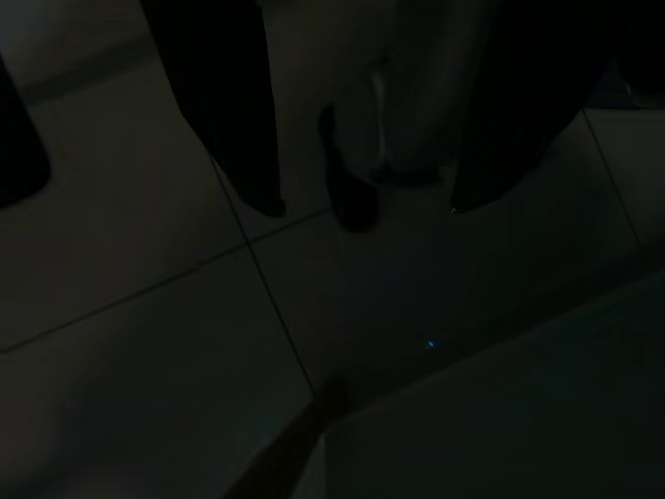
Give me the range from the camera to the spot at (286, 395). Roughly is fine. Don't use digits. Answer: sixty-four centimetres
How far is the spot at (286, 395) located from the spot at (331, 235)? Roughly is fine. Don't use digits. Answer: twenty-six centimetres
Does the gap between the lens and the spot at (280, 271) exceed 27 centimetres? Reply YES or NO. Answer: YES
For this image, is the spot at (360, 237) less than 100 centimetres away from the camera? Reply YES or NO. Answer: YES
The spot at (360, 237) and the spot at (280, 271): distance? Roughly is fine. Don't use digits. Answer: thirteen centimetres
